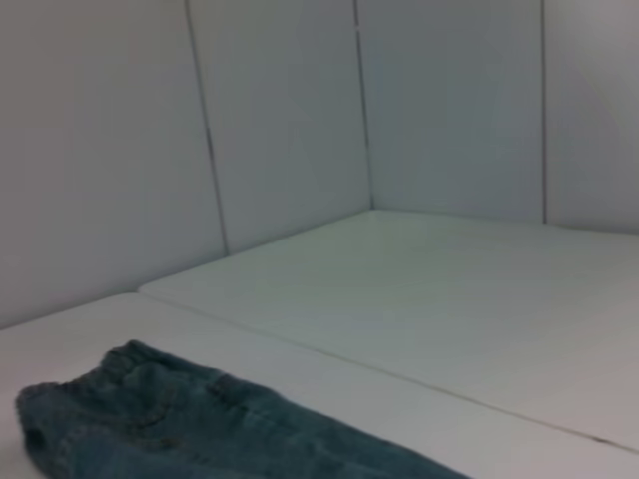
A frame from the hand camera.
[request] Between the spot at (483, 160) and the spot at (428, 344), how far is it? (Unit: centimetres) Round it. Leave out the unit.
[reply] 57
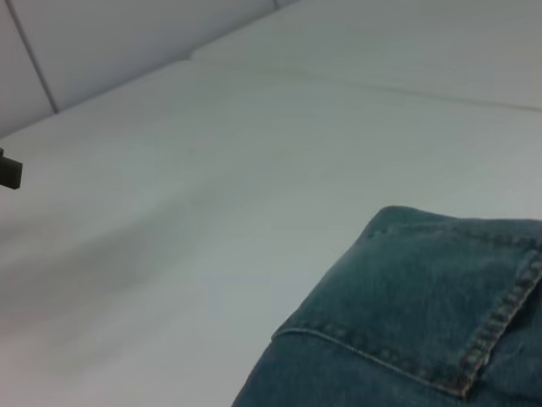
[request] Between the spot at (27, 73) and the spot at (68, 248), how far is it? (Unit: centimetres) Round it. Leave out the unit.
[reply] 40
